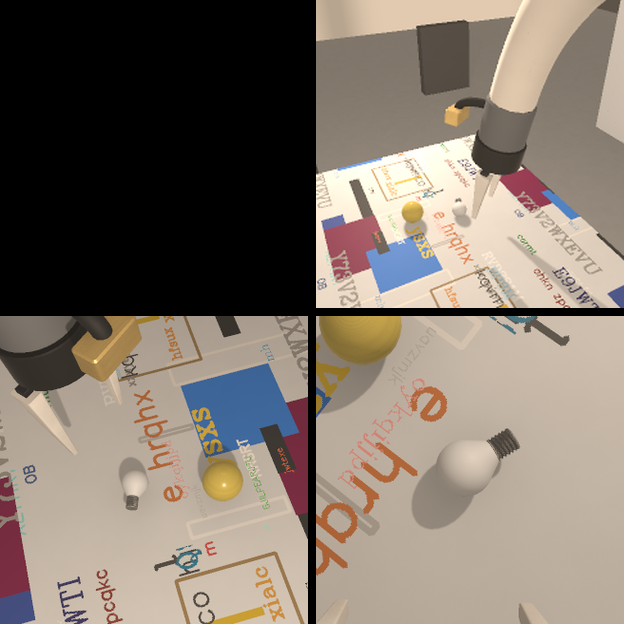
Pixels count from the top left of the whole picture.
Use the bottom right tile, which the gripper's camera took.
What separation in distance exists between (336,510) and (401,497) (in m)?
0.03

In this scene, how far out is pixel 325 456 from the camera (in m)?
0.20

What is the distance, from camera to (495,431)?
20.5 centimetres

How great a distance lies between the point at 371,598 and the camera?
19.9 cm

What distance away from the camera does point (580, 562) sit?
20.6 cm

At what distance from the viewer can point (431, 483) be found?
202 millimetres

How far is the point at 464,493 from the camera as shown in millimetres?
182

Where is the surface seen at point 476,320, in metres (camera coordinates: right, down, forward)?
(0.004, -0.080, 0.205)

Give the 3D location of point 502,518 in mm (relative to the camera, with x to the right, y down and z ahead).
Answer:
(16, 24, 204)

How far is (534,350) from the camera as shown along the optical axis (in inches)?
8.14

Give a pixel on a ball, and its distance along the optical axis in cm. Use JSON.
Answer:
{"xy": [360, 322], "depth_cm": 16.3}

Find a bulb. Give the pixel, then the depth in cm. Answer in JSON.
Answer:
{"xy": [473, 462], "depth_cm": 17.7}

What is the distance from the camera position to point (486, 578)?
203 mm
